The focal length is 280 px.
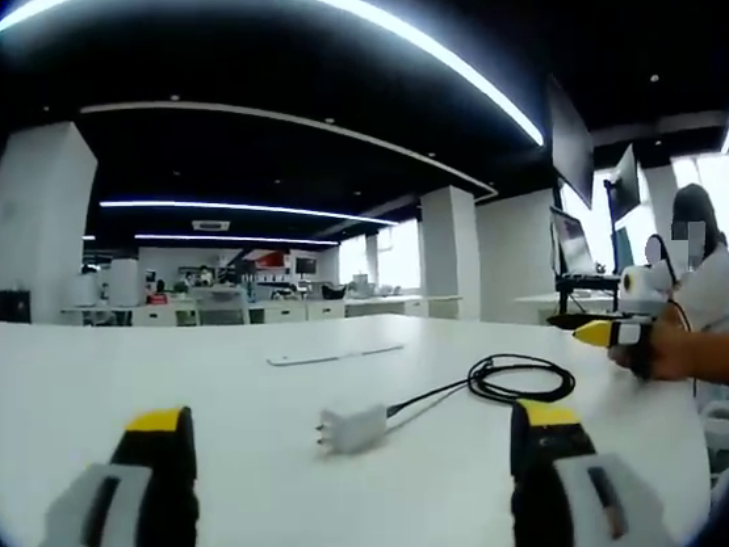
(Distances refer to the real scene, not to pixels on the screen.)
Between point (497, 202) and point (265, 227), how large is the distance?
200.33 inches

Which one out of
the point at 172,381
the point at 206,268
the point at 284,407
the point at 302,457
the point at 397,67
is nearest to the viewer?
the point at 302,457

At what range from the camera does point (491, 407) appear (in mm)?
254

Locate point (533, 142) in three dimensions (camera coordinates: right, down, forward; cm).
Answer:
(241.4, -185.8, 305.0)

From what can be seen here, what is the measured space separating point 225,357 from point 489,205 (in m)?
5.613

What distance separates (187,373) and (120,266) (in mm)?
2259

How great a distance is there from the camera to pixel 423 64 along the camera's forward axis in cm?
203.0

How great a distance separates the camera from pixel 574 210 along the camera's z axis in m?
3.611

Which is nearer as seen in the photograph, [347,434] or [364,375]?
[347,434]

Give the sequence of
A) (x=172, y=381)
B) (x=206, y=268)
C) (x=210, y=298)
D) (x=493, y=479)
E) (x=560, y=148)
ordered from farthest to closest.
(x=206, y=268) → (x=210, y=298) → (x=560, y=148) → (x=172, y=381) → (x=493, y=479)

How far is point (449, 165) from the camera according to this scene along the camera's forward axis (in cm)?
396.9

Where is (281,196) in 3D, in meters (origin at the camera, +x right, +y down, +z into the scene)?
(-1.531, -1.457, 4.871)

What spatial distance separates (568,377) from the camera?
0.277 m

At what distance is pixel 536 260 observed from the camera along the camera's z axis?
4223 mm

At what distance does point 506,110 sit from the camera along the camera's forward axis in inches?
86.61

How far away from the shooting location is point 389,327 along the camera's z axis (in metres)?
0.930

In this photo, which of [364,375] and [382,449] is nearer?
[382,449]

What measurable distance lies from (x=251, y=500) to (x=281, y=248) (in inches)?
251.55

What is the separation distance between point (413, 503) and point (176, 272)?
7081mm

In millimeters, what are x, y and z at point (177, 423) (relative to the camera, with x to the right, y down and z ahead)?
(-69, 55, 74)

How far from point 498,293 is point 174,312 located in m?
5.059

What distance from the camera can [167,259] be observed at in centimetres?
553.5
